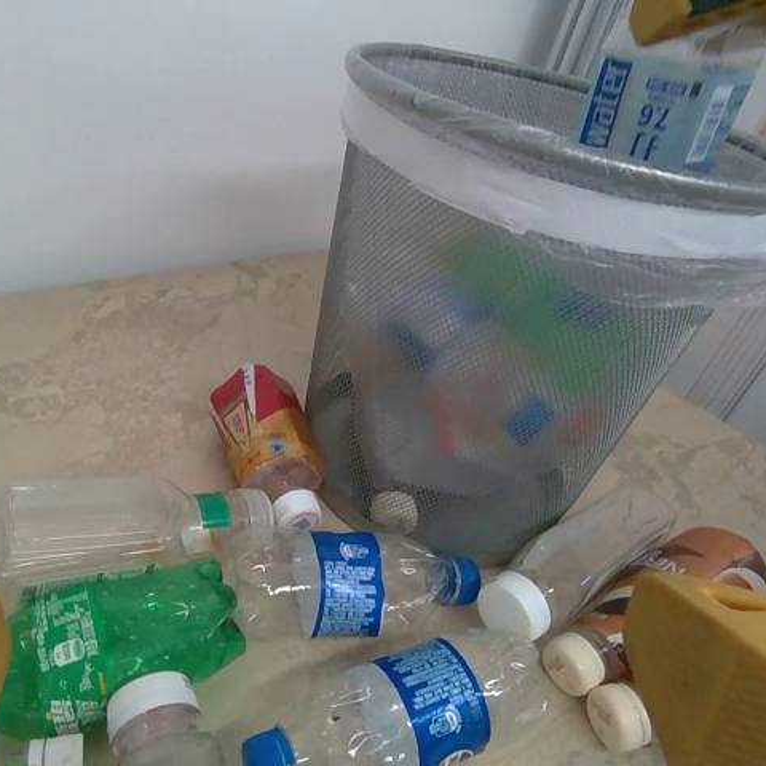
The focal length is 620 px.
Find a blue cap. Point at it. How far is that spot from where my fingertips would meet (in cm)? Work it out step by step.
Where the fingertips would meet: pixel (310, 605), depth ≈ 9.4 cm
Blue cap: pixel (461, 589), depth ≈ 38.6 cm
Ahead = object depth - fingertip depth = 38.6 - 9.4 = 29.2 cm
Right of the fingertips ≈ 9.7 cm
Down from the fingertips ≈ 9.7 cm
Total distance = sqrt(ahead^2 + right^2 + down^2) = sqrt(29.2^2 + 9.7^2 + 9.7^2) = 32.3 cm
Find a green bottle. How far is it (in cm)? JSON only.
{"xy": [107, 631], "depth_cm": 30.5}
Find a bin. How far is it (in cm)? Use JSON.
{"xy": [522, 278], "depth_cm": 29.1}
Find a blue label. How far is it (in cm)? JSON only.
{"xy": [430, 674], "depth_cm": 29.9}
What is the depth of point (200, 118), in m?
0.632
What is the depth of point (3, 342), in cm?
53.9
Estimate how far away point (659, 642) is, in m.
0.083
